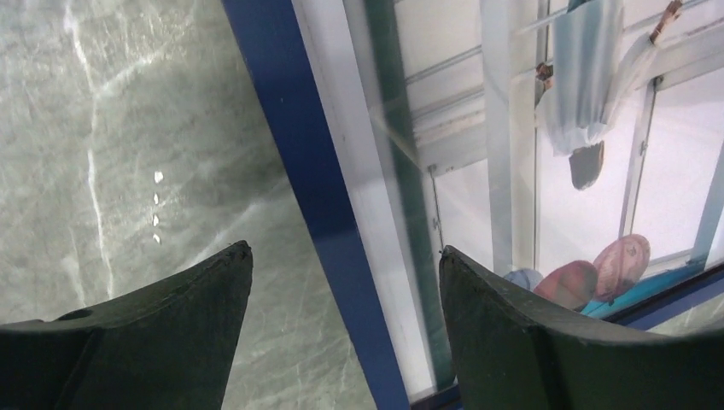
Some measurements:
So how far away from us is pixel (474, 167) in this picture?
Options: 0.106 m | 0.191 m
0.191 m
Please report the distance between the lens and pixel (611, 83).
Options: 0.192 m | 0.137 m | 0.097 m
0.192 m
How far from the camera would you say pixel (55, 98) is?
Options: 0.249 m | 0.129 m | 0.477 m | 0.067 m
0.129 m
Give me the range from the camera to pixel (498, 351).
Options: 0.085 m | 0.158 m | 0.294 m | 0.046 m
0.085 m
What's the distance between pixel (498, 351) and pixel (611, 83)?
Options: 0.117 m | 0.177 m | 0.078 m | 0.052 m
0.177 m
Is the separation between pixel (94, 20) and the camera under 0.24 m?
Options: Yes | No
Yes
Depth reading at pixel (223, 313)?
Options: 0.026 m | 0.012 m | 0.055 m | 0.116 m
0.116 m
